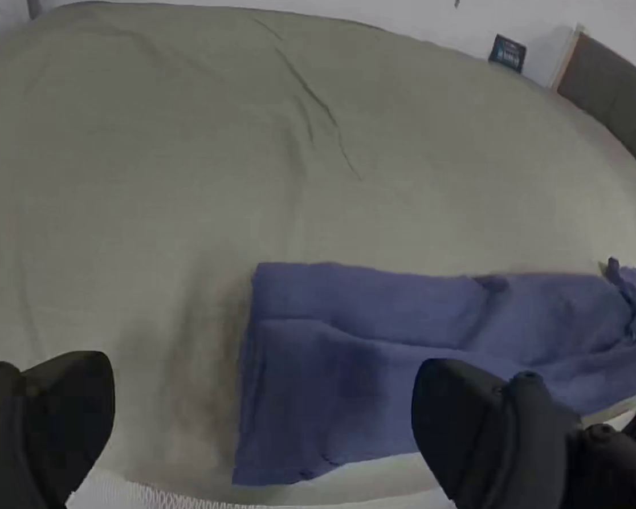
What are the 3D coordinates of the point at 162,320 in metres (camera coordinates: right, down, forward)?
(-0.103, 0.047, 0.199)

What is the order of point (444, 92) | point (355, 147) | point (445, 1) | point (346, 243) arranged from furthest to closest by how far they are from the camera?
point (445, 1)
point (444, 92)
point (355, 147)
point (346, 243)

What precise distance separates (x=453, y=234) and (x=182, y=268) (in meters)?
0.249

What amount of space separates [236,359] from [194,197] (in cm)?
14.6

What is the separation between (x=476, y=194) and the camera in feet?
1.179

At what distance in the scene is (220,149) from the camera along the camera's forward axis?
306mm

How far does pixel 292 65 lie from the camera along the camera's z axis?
1.569ft

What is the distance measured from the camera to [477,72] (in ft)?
2.630

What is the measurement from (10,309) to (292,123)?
34.3cm

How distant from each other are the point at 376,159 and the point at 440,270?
0.148 meters

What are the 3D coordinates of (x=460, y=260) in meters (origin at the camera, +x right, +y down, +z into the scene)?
(0.133, 0.008, 0.286)

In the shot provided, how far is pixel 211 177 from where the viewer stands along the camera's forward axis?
28.0 centimetres

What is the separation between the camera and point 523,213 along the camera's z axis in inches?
14.34

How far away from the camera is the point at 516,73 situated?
1037 mm

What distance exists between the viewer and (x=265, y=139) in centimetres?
33.0

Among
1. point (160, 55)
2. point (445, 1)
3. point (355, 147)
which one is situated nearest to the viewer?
point (355, 147)

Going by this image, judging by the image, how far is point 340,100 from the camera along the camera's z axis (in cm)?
42.6

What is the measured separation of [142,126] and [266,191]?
0.565ft

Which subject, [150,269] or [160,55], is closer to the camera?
[150,269]

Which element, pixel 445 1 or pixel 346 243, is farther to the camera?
pixel 445 1

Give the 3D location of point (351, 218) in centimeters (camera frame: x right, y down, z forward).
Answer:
(3.0, -3.1, 28.6)

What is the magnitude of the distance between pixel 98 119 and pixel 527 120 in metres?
0.835

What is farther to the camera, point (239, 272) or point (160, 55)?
point (160, 55)
